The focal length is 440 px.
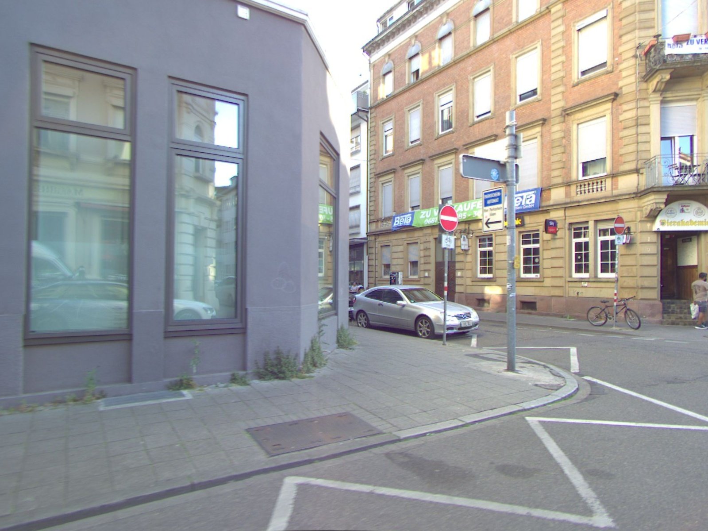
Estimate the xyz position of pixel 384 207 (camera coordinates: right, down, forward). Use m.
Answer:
(1.95, -3.62, 28.41)

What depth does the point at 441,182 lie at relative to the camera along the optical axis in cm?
2442

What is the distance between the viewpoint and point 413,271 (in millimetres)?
26062

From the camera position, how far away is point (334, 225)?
882 centimetres

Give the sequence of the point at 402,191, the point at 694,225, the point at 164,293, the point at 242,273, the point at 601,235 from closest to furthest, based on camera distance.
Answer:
the point at 164,293 → the point at 242,273 → the point at 694,225 → the point at 601,235 → the point at 402,191

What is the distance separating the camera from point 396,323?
512 inches

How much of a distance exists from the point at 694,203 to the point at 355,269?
2231cm

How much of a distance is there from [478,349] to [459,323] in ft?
8.21

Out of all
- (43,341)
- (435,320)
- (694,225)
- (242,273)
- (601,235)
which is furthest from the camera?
(601,235)

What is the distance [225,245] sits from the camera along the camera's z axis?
6.29 metres

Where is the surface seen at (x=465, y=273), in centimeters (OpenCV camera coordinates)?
(564, 39, 2256)

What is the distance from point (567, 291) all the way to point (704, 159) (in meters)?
6.19

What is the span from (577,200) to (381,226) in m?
12.6

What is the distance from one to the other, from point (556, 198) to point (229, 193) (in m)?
15.9

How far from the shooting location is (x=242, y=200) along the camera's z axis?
19.6 feet

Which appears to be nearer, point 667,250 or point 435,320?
point 435,320

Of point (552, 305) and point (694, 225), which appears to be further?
point (552, 305)

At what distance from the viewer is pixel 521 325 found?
14.9 meters

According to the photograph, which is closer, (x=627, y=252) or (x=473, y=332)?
(x=473, y=332)

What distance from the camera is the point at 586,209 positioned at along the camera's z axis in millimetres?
17536

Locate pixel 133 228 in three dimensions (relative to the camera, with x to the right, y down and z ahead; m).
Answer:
(-2.68, -0.43, 5.15)

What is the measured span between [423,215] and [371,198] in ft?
17.9

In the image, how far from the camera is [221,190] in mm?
6218
